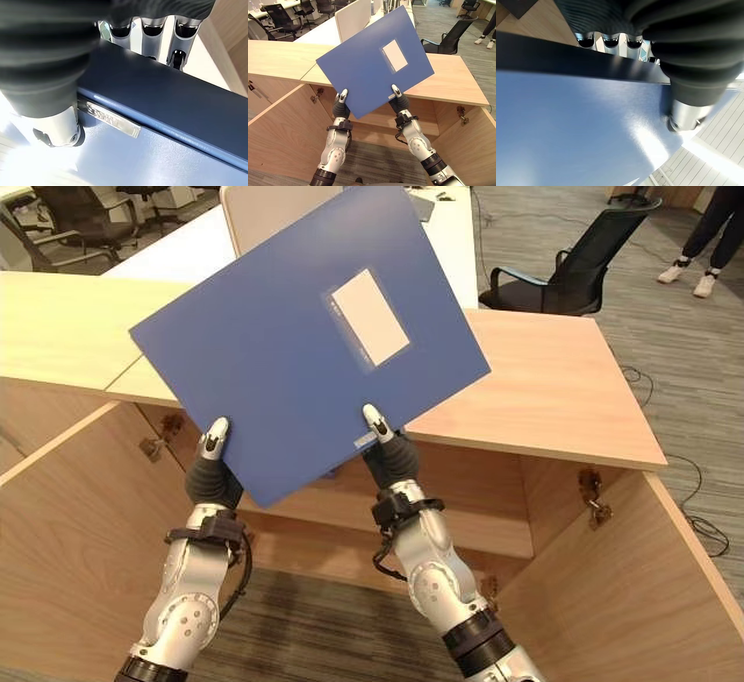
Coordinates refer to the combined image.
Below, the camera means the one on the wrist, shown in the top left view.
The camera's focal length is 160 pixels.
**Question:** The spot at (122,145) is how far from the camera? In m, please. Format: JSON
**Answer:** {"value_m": 0.117}

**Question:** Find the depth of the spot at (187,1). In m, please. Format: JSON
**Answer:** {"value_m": 0.087}

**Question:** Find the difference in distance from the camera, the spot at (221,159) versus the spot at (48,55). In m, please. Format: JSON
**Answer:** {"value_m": 0.036}

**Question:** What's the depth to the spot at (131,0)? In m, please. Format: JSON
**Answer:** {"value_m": 0.078}

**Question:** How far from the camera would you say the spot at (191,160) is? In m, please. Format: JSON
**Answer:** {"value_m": 0.100}

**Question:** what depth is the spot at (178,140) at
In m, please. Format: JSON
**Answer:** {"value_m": 0.093}

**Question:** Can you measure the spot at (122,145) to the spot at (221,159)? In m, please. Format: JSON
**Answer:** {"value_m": 0.061}

